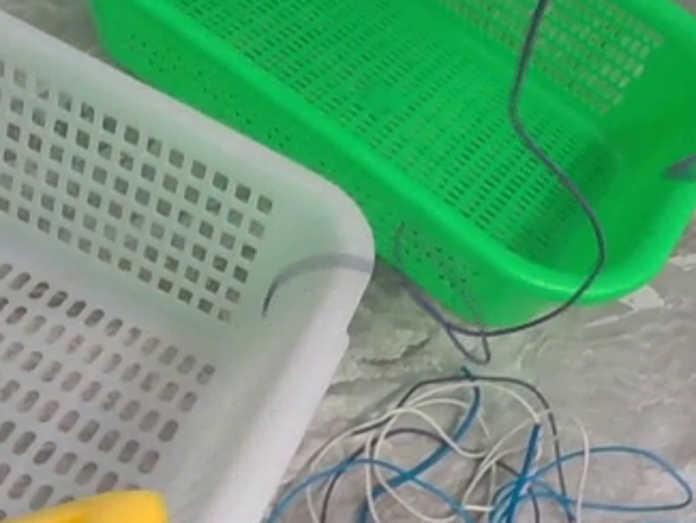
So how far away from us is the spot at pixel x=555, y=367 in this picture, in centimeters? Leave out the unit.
45.3
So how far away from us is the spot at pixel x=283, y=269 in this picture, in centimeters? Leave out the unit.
36.4
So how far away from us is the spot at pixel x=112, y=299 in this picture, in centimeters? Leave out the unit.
41.0
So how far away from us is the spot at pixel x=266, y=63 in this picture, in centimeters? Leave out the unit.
52.2
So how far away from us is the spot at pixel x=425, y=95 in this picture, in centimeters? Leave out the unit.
54.1
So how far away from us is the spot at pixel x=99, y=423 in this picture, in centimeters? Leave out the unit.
37.8
